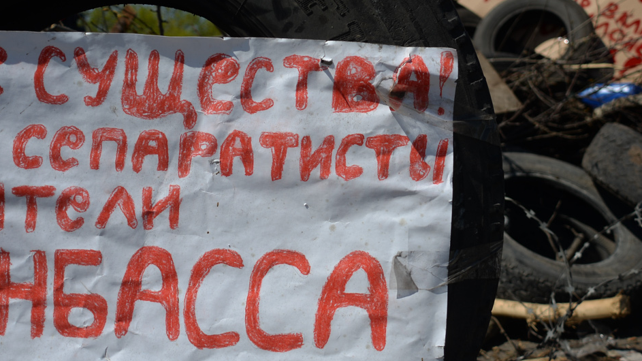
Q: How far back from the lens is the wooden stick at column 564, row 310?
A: 3.4 metres.
